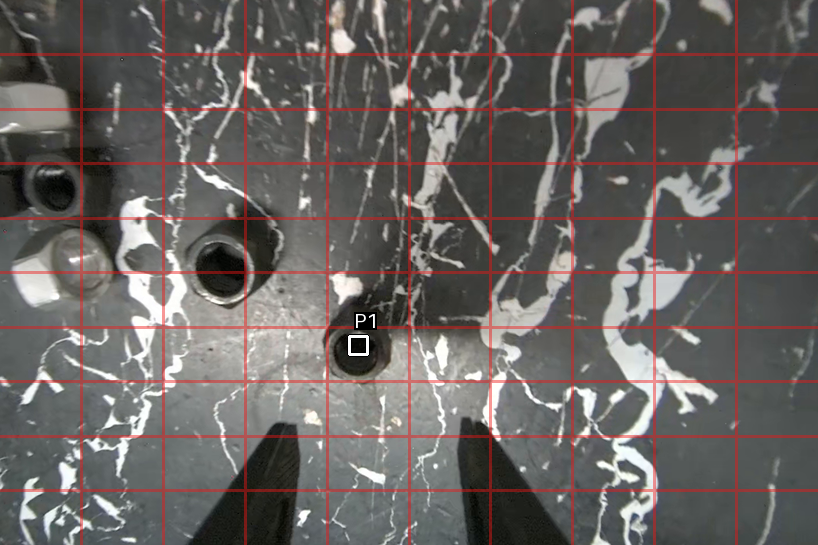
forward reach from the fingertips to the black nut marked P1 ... 3.8 cm
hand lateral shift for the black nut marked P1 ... left: 0.8 cm
